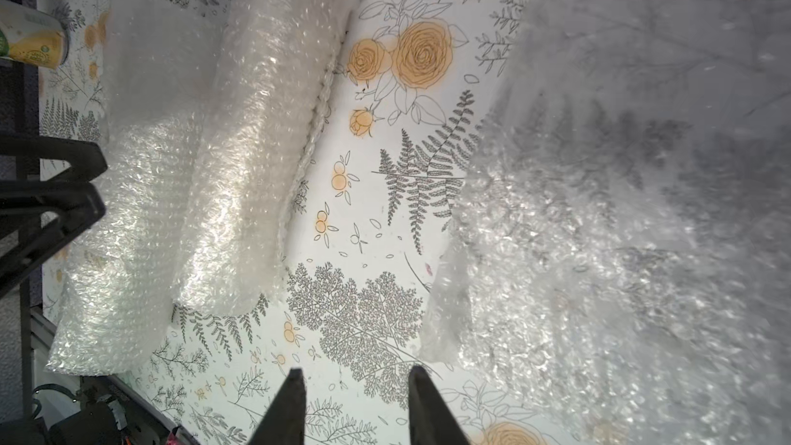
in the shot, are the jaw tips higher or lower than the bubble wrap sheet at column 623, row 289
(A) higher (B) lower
(B)
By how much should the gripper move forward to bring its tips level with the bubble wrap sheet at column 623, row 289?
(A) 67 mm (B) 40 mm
(A)
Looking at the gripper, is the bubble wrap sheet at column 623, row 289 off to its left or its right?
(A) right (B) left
(A)
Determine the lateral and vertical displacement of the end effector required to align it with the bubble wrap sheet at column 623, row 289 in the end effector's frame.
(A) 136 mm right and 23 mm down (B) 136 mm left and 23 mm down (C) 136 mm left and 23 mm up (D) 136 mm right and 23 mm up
(A)
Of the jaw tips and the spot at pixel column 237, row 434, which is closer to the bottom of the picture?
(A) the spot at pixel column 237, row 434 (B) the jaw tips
(A)
